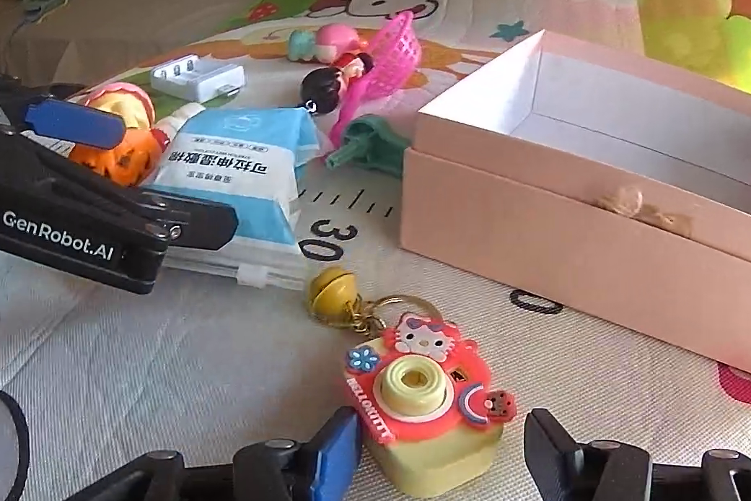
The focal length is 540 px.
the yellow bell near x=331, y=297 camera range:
0.21 metres.
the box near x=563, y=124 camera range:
0.37 metres.
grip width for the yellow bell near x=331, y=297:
0.02 metres.
